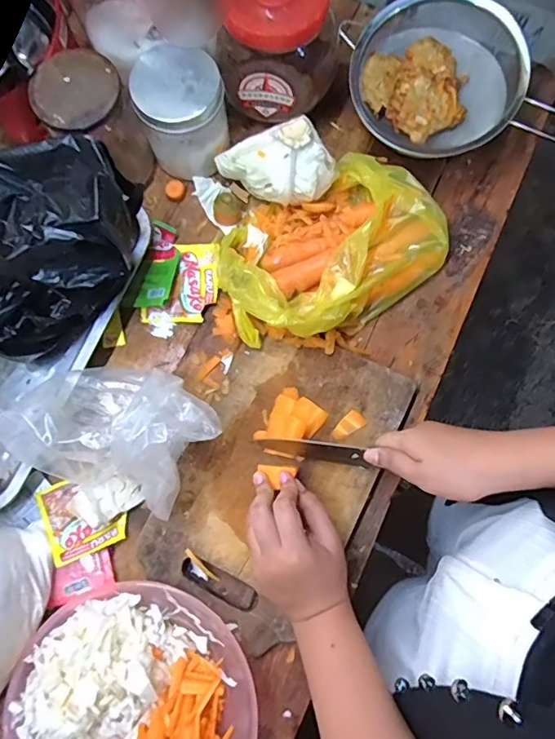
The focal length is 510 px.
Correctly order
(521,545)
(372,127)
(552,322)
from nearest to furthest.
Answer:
(521,545) → (372,127) → (552,322)

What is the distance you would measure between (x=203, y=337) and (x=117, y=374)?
0.384 ft

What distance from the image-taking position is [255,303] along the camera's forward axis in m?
0.488

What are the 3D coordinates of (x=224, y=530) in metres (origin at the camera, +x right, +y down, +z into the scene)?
(-0.051, 0.155, 0.487)

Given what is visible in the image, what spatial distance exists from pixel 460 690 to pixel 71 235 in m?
0.413

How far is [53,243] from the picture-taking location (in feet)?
1.379

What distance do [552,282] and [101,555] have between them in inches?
50.21

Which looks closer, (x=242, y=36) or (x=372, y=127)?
(x=242, y=36)

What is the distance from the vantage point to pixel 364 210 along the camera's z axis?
0.548 metres

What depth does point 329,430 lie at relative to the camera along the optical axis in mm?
506

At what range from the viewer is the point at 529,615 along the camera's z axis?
320mm

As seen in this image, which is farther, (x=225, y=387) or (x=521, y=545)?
(x=225, y=387)

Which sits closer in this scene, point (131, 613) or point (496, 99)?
point (131, 613)

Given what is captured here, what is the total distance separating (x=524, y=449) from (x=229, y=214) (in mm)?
370

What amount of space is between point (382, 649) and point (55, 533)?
1.078 ft

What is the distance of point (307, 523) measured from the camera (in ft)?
1.466

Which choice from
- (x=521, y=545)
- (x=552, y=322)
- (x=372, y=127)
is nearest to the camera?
(x=521, y=545)

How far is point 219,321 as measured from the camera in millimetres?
546

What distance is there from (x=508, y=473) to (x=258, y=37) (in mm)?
437

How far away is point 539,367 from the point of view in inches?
51.28

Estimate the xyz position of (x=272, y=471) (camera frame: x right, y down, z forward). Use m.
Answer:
(-0.005, 0.093, 0.462)

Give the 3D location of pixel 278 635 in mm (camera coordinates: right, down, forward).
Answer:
(1, 243, 464)

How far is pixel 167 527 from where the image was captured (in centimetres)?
49.1
